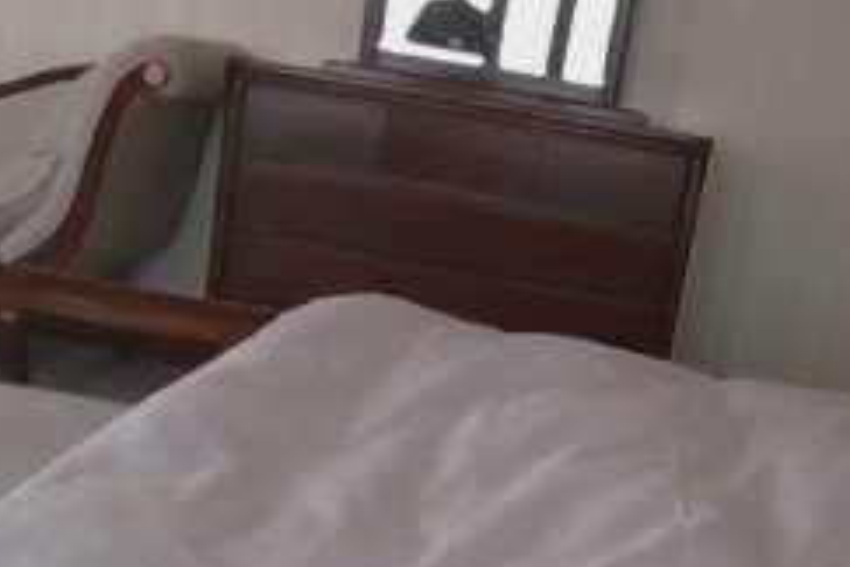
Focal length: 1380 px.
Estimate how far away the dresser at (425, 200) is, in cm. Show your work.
Physical size ~ 111.1 cm
Edge pixels: (221, 176), (689, 233)
Apparent size = sqrt((689 - 221)**2 + (233 - 176)**2) = 471 px
Distance = focal length * physical size / apparent size = 1380 * 111.1 / 471 = 325.5 cm
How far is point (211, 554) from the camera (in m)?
0.875
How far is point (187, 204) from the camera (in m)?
3.470
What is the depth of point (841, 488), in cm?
133.4
